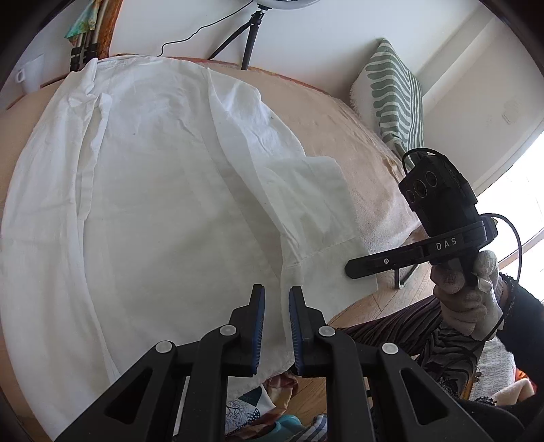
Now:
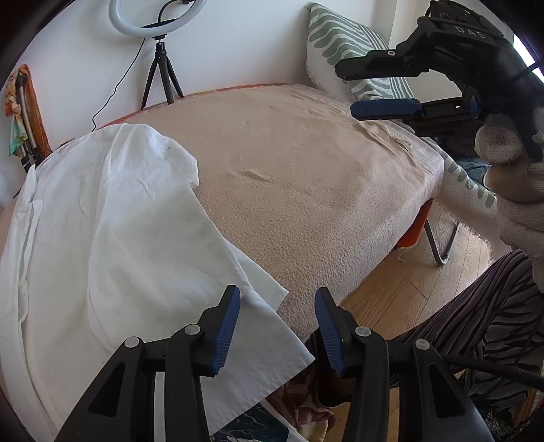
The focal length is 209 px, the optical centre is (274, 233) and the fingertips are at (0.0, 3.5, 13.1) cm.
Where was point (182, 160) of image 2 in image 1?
[288, 135]
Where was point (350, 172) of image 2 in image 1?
[382, 195]
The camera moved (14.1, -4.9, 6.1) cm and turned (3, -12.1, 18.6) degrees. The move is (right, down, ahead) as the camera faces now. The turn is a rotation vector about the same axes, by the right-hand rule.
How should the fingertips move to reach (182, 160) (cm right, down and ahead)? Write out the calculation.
Match in image 1: (288, 135)
Lens distortion: too large to triangulate
Depth by eye ≈ 21.7 cm
Right of the camera ≈ -10.8 cm
Down from the camera ≈ -8.5 cm
From the fingertips = (right, down, depth) - fingertips = (-10.8, -8.5, 21.7) - (0.0, 3.5, 13.1) = (-10.8, -12.0, 8.6) cm
Would the fingertips close on that exact spot? no
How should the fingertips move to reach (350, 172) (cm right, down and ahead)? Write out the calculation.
Match in image 1: (382, 195)
Lens distortion: too large to triangulate
Depth by eye ≈ 24.3 cm
Right of the camera ≈ 9.5 cm
Down from the camera ≈ -7.7 cm
From the fingertips = (right, down, depth) - fingertips = (9.5, -7.7, 24.3) - (0.0, 3.5, 13.1) = (9.5, -11.2, 11.2) cm
Would the fingertips close on that exact spot? no
